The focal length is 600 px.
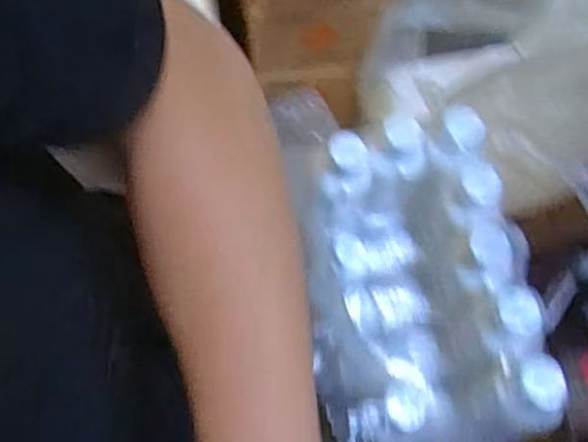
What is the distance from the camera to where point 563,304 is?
2.485ft

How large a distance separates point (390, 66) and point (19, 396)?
101.5 cm

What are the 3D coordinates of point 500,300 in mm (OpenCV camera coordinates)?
(203, 79, 594)

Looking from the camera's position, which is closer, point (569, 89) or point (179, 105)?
point (179, 105)

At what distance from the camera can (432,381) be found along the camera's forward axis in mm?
700

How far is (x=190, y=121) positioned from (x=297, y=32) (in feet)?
3.15

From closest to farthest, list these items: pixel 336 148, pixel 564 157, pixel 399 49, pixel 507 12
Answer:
pixel 336 148
pixel 564 157
pixel 507 12
pixel 399 49

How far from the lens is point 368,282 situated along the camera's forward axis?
2.439ft

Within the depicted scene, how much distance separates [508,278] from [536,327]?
5.7 centimetres

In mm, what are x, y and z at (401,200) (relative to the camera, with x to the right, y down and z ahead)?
(132, -25, 746)

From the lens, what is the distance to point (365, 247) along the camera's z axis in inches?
29.92

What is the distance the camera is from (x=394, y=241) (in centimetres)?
76.1

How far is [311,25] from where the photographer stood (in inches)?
44.39

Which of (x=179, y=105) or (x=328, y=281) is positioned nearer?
(x=179, y=105)

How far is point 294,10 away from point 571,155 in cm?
59.3

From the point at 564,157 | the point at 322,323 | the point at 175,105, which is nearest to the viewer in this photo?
the point at 175,105

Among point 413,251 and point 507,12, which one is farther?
point 507,12

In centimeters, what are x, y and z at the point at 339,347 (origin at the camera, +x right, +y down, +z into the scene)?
(3.9, 11.0, 52.0)

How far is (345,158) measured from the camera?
2.077 ft

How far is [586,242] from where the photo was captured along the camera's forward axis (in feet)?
2.67

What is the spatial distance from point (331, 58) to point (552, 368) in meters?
0.83

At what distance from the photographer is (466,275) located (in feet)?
2.07

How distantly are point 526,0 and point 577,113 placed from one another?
39.6 cm
